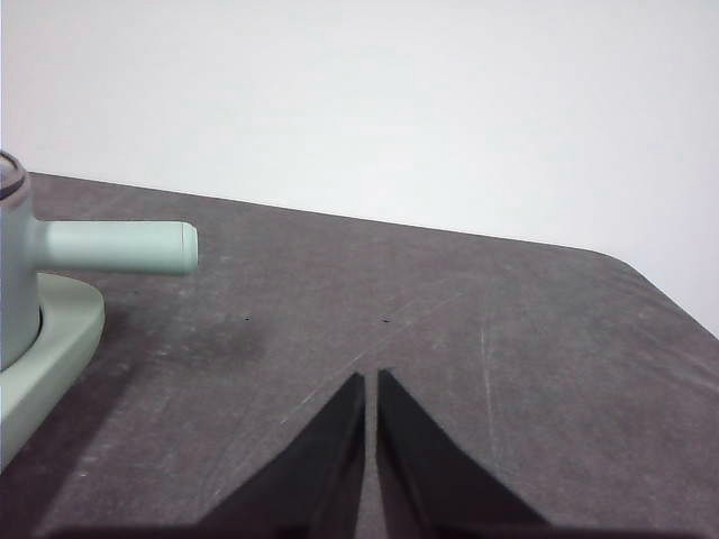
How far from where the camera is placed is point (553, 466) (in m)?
0.339

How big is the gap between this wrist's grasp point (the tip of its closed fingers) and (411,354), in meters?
0.318

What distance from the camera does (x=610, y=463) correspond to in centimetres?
35.0

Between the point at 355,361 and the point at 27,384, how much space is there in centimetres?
22.6

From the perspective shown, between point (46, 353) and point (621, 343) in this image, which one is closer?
point (46, 353)

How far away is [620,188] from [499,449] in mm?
530

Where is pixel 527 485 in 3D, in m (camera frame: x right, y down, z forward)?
(0.100, 0.136, 0.319)

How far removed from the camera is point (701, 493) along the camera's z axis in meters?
0.336

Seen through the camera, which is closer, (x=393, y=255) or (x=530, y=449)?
(x=530, y=449)

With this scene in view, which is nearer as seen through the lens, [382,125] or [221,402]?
[221,402]

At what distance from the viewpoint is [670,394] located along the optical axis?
443 mm

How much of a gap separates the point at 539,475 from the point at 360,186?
1.590 ft

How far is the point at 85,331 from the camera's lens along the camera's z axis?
0.993 feet

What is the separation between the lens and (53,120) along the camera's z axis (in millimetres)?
680

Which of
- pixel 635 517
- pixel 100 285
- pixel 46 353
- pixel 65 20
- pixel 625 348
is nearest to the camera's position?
pixel 46 353

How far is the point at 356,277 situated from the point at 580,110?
1.291 ft

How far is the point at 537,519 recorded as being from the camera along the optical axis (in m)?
0.068

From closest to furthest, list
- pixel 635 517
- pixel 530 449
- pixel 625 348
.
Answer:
pixel 635 517, pixel 530 449, pixel 625 348

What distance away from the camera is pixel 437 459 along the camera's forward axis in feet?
0.266

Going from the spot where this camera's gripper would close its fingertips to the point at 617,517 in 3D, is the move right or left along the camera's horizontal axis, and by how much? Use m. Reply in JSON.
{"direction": "right", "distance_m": 0.149}

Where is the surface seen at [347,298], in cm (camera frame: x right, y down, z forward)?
(-2.1, 3.0, 50.9)

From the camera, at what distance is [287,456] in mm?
83

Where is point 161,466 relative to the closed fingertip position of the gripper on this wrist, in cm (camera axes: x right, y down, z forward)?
(-11.8, 8.3, 16.5)

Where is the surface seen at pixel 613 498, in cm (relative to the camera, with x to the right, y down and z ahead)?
(15.5, 14.5, 32.1)

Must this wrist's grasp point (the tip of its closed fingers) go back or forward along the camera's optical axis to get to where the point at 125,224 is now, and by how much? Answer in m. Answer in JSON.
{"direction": "forward", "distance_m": 0.162}

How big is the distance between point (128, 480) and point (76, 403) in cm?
7.5

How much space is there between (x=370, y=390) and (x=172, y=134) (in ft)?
1.617
